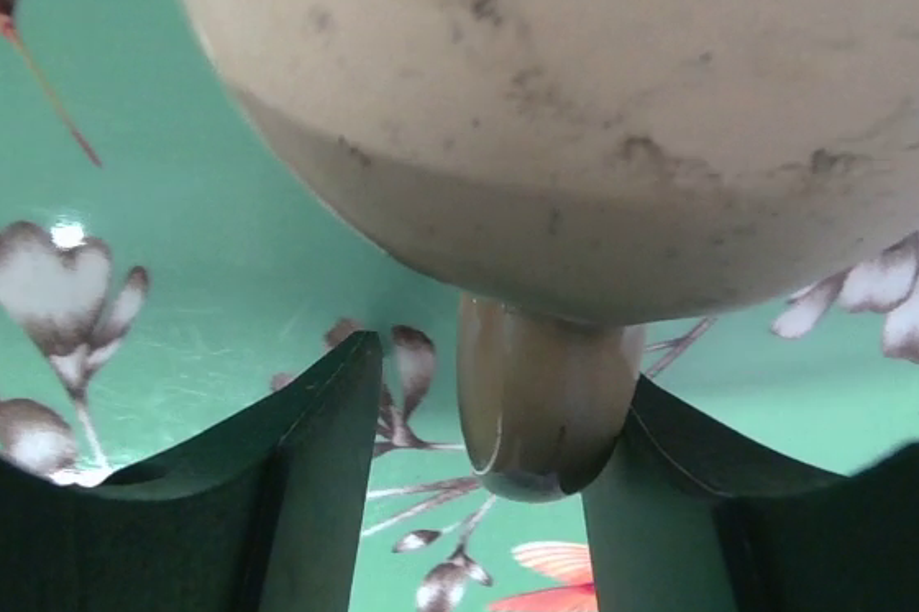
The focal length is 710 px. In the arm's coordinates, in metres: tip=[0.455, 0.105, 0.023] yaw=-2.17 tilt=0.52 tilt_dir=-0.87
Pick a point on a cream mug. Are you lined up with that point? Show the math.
Cream mug: at (634, 71)
Where the gripper would land: (475, 335)
Error right in the image ~ 0.001 m
Error up in the image ~ 0.065 m
Image right, in the arm's axes = (cos(yaw), sin(yaw)) = (cos(-2.17), sin(-2.17)) = (-0.564, -0.826)
Image up, in the arm's axes = (-sin(yaw), cos(yaw)) = (0.826, -0.564)
Move = error right * image right + error up * image up = 0.001 * (-0.564, -0.826) + 0.065 * (0.826, -0.564) = (0.053, -0.037) m
New position = tip + move = (0.455, 0.105) + (0.053, -0.037) = (0.508, 0.068) m
Distance to move = sqrt(0.053**2 + (-0.037)**2) = 0.065 m
Lined up (within 0.02 m)? 0.065 >= 0.02, so no
